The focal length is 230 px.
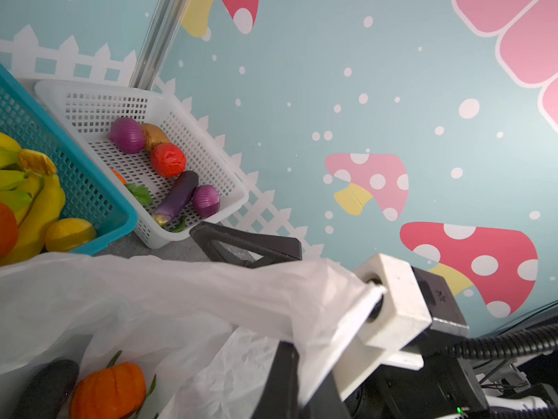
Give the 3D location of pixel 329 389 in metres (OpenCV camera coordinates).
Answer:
(0.014, 0.045, 0.064)

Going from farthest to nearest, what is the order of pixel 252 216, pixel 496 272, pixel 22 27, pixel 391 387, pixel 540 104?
pixel 252 216 > pixel 496 272 > pixel 22 27 > pixel 540 104 > pixel 391 387

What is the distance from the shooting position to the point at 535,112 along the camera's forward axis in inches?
13.62

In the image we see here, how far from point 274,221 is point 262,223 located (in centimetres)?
3.5

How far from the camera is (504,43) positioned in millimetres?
335

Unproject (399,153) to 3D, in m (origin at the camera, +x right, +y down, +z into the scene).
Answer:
(0.246, -0.107, 0.450)

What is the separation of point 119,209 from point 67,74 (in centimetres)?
33.8

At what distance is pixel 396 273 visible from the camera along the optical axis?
101mm

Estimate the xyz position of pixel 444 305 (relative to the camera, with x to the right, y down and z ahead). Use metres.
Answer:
(0.072, 0.039, 0.097)

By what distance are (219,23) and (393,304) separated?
0.62m

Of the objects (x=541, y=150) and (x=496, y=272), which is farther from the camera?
(x=496, y=272)

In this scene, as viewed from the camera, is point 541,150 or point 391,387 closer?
point 391,387

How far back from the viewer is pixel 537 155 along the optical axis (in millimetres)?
363

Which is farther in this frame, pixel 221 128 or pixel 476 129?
pixel 221 128

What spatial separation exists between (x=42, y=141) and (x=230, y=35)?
1.261 ft

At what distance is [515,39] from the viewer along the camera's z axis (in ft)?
1.08

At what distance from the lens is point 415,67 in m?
0.39

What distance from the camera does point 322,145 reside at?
50.9cm

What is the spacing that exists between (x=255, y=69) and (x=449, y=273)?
60.3 centimetres

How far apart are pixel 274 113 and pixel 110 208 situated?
35.3 centimetres

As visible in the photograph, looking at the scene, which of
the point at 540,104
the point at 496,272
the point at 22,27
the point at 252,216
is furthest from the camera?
the point at 252,216

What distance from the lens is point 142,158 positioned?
1.939 feet

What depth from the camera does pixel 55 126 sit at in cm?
39.3
